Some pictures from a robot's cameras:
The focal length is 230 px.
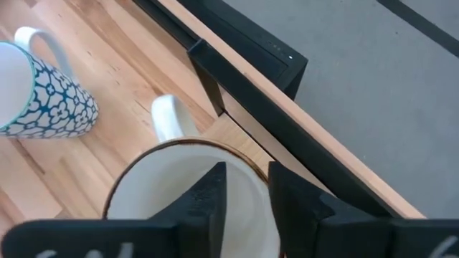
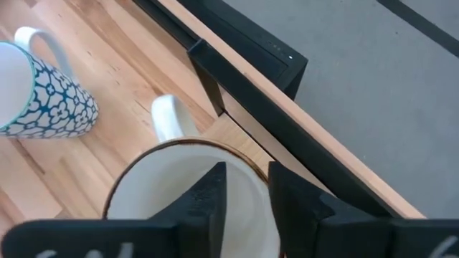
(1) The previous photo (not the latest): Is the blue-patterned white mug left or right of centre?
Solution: left
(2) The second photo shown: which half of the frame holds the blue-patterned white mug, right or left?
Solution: left
